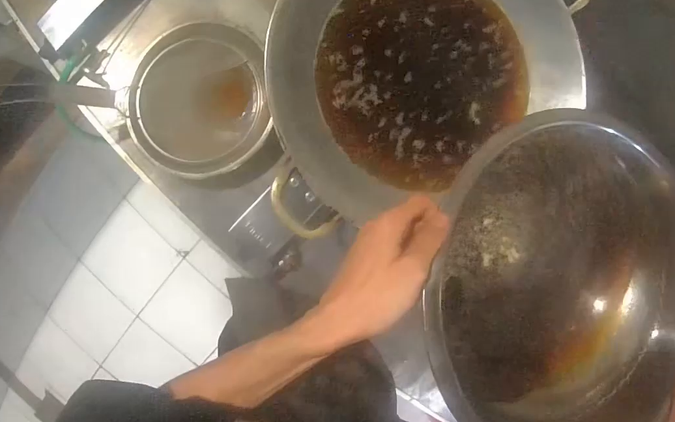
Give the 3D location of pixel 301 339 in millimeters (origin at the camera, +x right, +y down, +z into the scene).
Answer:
(-28, 92, 279)

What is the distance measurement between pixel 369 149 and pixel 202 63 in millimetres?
322

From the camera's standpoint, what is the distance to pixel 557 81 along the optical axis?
51.8 cm

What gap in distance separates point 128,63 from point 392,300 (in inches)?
23.57

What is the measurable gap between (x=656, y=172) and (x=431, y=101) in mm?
321

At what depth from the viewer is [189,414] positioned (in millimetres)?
256

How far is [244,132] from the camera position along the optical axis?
63.7 centimetres

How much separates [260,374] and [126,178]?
1073mm

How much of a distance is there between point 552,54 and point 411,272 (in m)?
0.453

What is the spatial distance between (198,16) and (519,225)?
593mm

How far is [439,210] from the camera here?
0.316m

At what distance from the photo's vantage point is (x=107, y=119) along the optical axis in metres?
0.617

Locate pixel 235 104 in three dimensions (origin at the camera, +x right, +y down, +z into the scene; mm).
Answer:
(-171, -171, 627)

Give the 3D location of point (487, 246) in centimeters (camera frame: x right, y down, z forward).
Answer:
(14.3, 3.4, 36.4)

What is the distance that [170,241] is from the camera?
4.106 ft

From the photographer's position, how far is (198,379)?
296 mm

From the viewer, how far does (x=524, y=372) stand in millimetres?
390

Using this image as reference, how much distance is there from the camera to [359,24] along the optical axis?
50.5 centimetres
